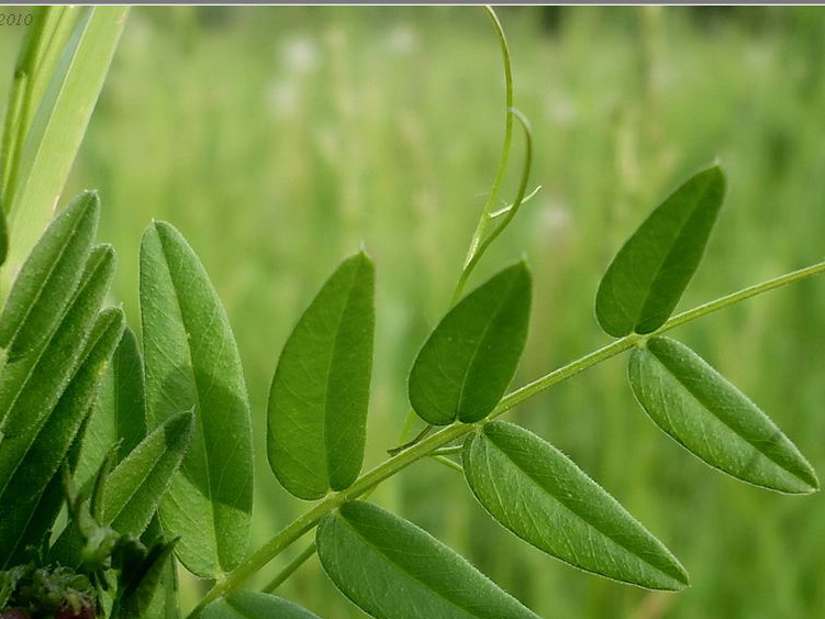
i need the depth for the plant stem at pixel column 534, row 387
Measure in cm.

The plant stem at pixel column 534, row 387 sits about 11.3 cm away.

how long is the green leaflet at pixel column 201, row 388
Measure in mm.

Roughly 25 mm.

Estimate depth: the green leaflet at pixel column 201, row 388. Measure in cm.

12.1 cm.

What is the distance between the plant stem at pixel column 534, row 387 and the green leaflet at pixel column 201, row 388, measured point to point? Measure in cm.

Looks like 2.6 cm.

